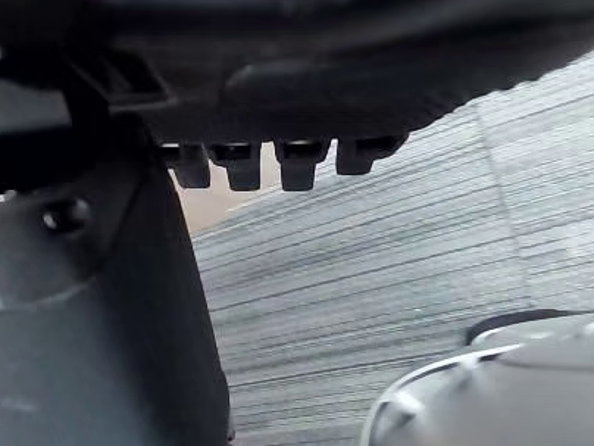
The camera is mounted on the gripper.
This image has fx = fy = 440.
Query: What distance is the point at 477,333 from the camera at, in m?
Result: approximately 0.554 m
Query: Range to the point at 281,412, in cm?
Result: approximately 62.0 cm
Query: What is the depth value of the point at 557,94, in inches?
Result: approximately 21.8 in
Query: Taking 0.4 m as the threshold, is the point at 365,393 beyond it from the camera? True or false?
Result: true
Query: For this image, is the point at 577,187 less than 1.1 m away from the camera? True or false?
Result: true
